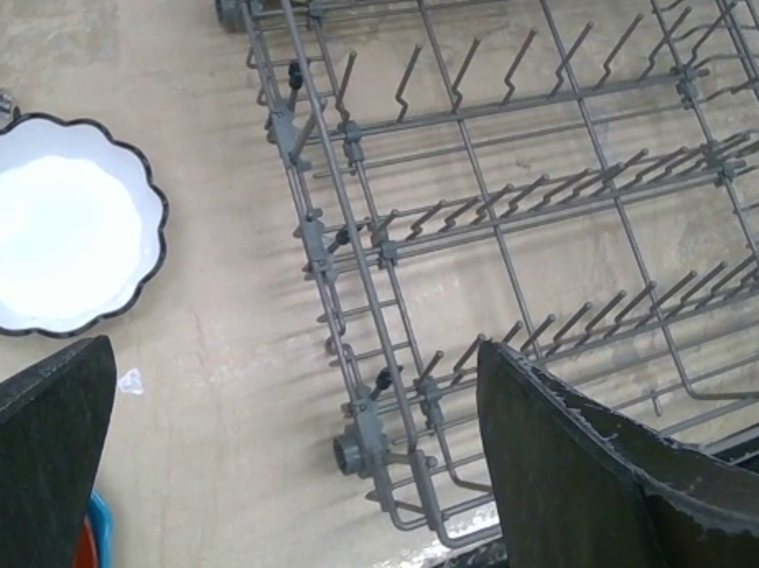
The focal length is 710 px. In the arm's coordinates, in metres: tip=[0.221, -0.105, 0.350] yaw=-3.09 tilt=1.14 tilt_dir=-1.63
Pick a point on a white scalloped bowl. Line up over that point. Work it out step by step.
White scalloped bowl: pixel (46, 224)
Where the gripper would land: (192, 416)
Gap right in the picture ≈ -0.102 m
Gap up in the picture ≈ 0.119 m
Picture right, in the arm's axes = (cos(yaw), sin(yaw)) = (cos(-3.09), sin(-3.09)) = (-0.999, -0.052)
Picture up, in the arm's axes = (-sin(yaw), cos(yaw)) = (0.052, -0.999)
Move = gap right × picture right + gap up × picture up = -0.102 × (-0.999, -0.052) + 0.119 × (0.052, -0.999) = (0.108, -0.114) m
Target = tip + move = (0.221, -0.105) + (0.108, -0.114) = (0.329, -0.219) m
Length of the move = √(0.108² + (-0.114)²) = 0.157 m
Lined up to begin with (within 0.02 m)? 0.157 ≥ 0.02, so no
